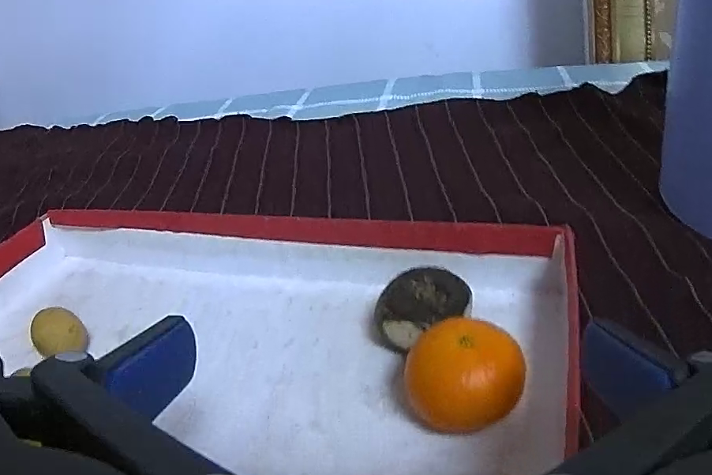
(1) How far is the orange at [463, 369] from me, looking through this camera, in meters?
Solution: 0.188
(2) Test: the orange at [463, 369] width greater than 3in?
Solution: No
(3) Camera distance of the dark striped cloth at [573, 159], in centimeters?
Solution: 39.2
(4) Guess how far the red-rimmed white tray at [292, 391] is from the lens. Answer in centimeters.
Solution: 22.5
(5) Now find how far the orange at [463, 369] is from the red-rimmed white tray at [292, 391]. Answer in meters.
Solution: 0.077
